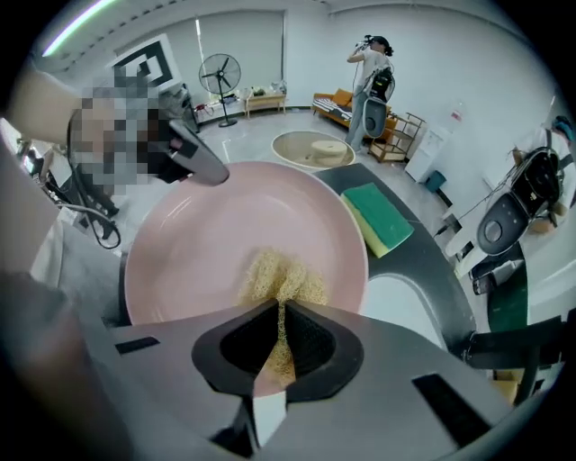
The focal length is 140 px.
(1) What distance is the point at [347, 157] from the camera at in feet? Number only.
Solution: 2.6
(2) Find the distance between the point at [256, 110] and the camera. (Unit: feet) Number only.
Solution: 7.9
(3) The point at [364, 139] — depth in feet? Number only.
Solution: 6.1
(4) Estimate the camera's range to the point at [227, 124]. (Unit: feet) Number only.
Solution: 6.8
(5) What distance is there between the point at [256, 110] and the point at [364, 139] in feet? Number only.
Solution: 7.8
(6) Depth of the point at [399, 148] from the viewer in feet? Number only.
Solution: 5.3
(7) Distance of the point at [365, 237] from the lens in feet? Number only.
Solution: 0.5
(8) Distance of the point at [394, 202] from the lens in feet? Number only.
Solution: 0.6
